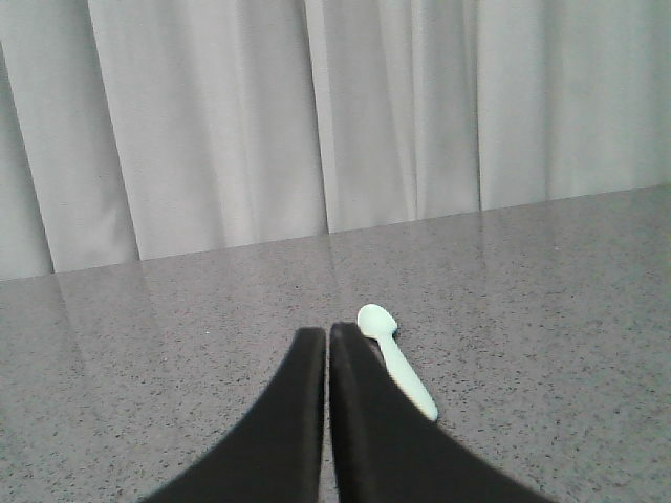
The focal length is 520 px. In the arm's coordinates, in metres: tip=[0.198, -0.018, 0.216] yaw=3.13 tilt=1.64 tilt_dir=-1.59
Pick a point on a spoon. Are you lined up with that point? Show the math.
Spoon: pixel (375, 324)
Going straight down, the gripper lands: below the picture
Gap right in the picture ≈ 0.031 m
Gap up in the picture ≈ 0.277 m
Picture right, in the arm's axes = (cos(yaw), sin(yaw)) = (cos(3.13), sin(3.13)) = (-1.000, 0.012)
Picture up, in the arm's axes = (-sin(yaw), cos(yaw)) = (-0.012, -1.000)
Move = gap right · picture right + gap up · picture up = 0.031 · (-1.000, 0.012) + 0.277 · (-0.012, -1.000) = (-0.034, -0.277) m
New position = tip + move = (0.198, -0.018) + (-0.034, -0.277) = (0.164, -0.295) m
Length of the move = √((-0.034)² + (-0.277)²) = 0.279 m
Lined up (within 0.02 m)? 0.279 ≥ 0.02, so no
